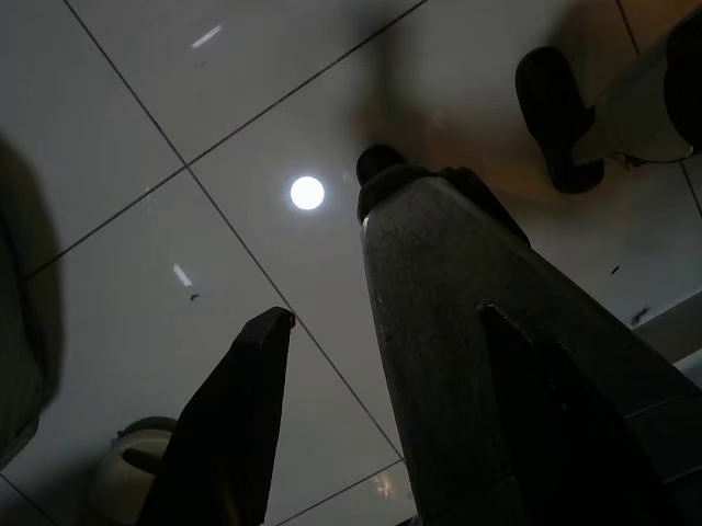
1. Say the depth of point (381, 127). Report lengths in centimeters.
~58.8 centimeters
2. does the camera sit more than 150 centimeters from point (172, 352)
Nope
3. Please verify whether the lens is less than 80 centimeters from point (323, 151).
Yep
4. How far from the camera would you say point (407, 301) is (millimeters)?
~157 millimeters
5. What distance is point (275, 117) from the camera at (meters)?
~0.583 meters
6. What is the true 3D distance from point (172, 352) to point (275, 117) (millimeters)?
~381 millimeters
